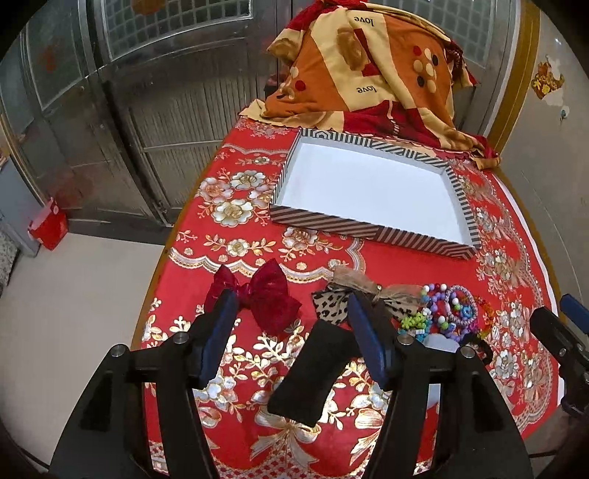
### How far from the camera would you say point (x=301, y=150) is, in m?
0.424 m.

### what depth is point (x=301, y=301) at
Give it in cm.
25.7 cm.

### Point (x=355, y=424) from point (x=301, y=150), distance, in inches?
17.7 in.

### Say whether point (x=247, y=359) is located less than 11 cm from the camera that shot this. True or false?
False.

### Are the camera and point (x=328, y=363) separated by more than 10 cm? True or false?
True.

